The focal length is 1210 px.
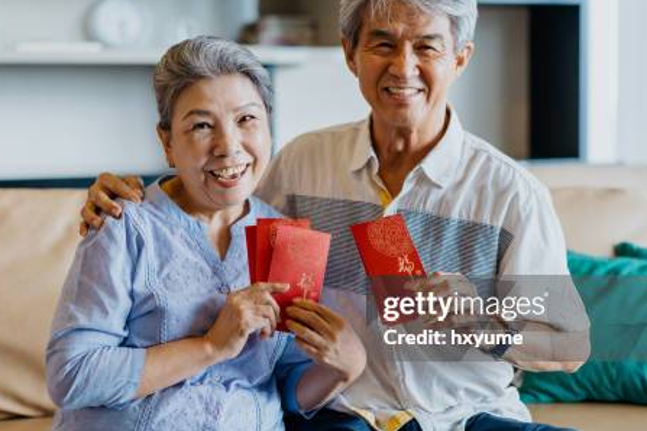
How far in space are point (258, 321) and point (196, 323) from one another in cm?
12

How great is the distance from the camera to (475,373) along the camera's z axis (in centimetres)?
211

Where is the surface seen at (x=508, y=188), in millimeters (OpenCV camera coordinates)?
(317, -46, 2077)

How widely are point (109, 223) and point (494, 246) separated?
26.0 inches

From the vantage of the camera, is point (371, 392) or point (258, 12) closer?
point (371, 392)

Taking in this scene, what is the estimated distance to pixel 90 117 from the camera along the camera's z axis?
4.27 meters

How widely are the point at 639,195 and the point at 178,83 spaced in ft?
4.92

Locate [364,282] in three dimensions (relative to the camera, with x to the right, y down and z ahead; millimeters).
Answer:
(71, 118, 2118)

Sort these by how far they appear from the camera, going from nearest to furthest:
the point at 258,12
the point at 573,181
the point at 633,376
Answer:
the point at 633,376, the point at 573,181, the point at 258,12

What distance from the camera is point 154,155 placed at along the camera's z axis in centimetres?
436

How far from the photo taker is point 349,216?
7.05ft

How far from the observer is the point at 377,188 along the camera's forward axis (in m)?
2.15

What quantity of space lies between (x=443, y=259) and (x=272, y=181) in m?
0.39

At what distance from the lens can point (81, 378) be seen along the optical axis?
1.71 meters

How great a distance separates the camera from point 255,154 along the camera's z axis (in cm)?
188

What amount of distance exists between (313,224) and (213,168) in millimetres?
367

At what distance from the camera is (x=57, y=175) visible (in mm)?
4212

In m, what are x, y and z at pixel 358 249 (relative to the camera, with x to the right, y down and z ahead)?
(0.06, 0.06, 2.03)

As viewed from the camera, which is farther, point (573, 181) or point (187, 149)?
point (573, 181)

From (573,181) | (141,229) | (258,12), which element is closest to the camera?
(141,229)

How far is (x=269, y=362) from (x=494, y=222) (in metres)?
0.45

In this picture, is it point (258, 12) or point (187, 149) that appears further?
point (258, 12)

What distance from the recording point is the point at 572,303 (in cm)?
206
